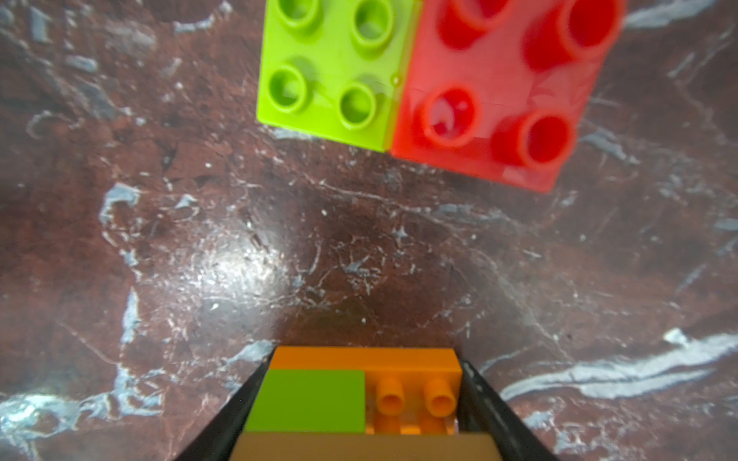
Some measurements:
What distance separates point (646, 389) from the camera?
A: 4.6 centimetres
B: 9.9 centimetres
B
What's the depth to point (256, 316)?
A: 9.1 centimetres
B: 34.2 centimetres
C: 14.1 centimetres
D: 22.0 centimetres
A
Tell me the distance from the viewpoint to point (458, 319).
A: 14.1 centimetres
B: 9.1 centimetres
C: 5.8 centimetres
B
